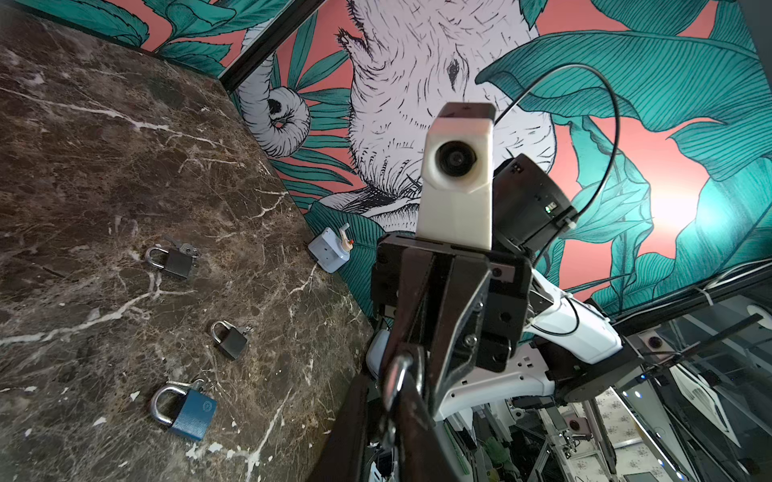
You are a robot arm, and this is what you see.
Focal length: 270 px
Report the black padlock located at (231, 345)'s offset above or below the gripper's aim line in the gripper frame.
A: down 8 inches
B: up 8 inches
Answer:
A
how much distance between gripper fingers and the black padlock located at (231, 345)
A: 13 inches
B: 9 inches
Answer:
A
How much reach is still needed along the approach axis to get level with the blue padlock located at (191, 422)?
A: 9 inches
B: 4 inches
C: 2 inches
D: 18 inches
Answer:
B
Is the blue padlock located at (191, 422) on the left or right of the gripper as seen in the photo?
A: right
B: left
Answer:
B
